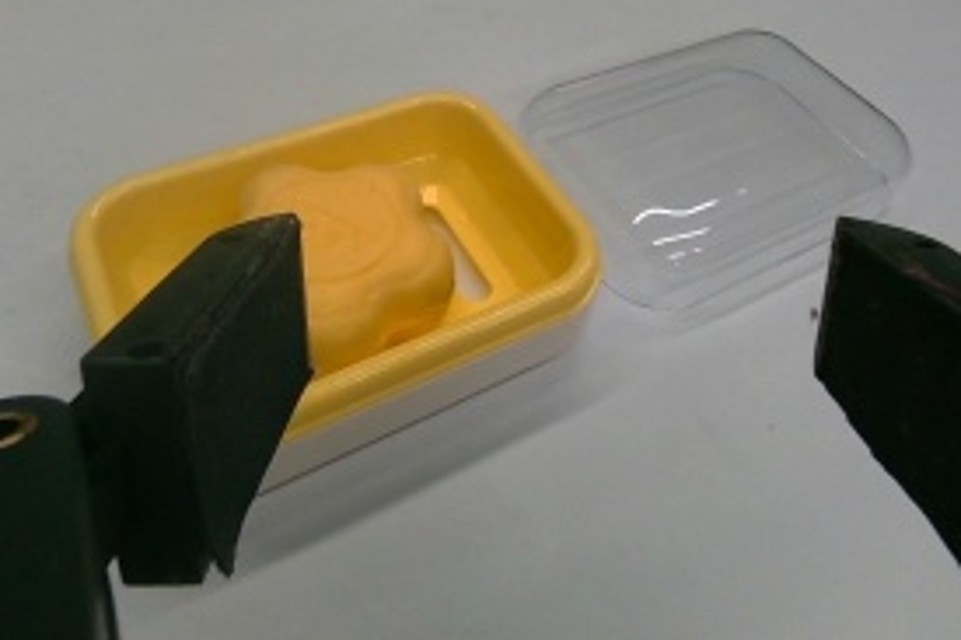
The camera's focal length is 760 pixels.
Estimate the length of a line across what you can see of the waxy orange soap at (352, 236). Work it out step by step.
Actual span ≈ 5.0 cm
Edges: (324, 174), (399, 340)
Span in the image = √((399 - 324)² + (340 - 174)²) = 182 px
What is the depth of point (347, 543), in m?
0.186
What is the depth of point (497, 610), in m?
0.178
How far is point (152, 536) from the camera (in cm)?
6.7
